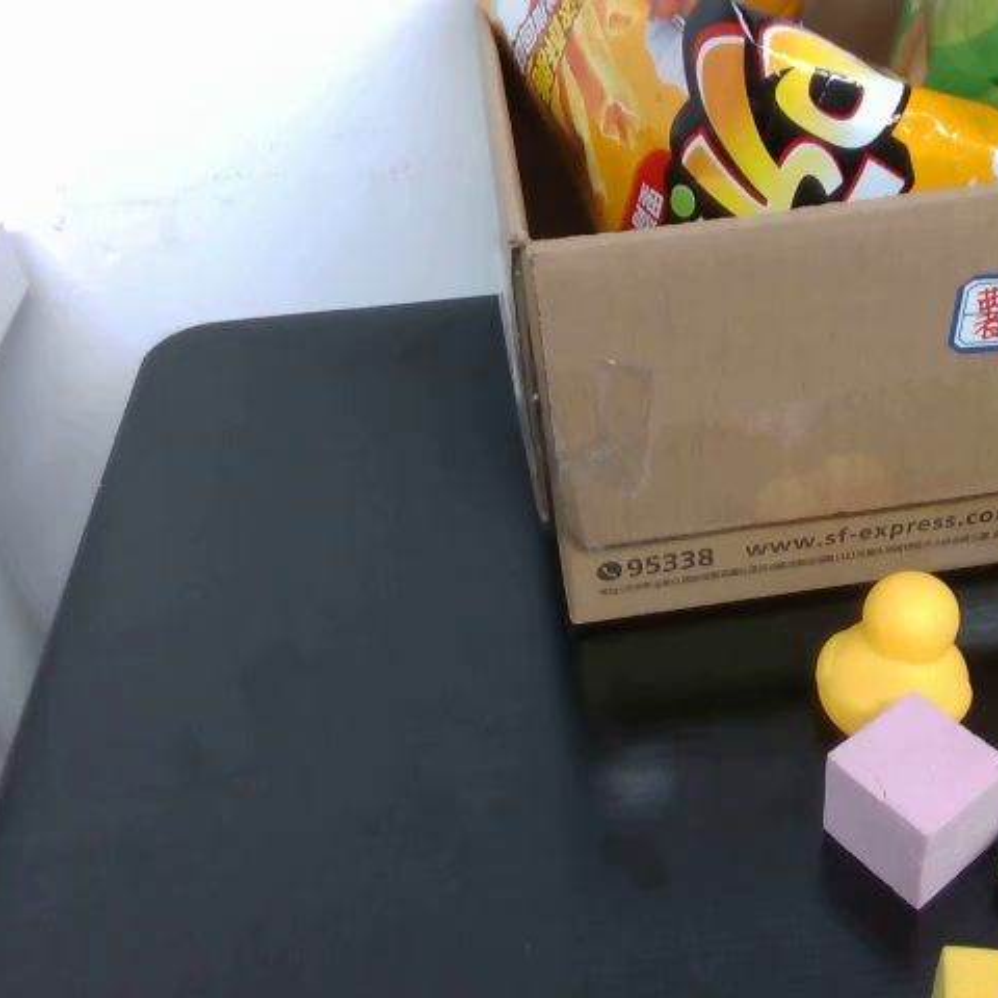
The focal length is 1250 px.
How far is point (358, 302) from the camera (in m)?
0.625
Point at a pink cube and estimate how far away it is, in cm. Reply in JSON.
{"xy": [915, 784], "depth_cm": 35.2}
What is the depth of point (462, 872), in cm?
37.4
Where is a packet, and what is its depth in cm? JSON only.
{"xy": [697, 109], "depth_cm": 37.8}
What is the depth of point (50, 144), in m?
0.555
